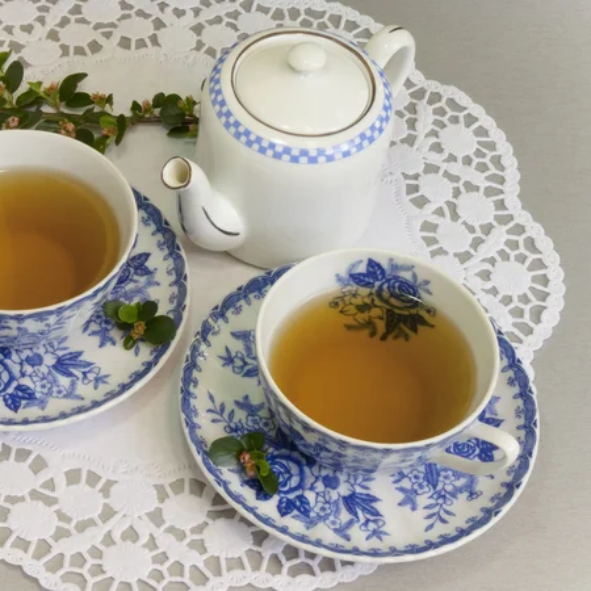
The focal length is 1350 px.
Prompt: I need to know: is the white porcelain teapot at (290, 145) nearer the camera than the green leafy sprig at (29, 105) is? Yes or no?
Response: Yes

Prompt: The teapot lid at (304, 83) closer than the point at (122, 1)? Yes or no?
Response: Yes

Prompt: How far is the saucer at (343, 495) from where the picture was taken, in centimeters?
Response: Approximately 51.8 centimeters

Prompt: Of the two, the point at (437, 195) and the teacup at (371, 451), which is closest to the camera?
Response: The teacup at (371, 451)

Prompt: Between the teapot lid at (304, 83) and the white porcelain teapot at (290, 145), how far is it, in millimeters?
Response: Approximately 26 millimeters

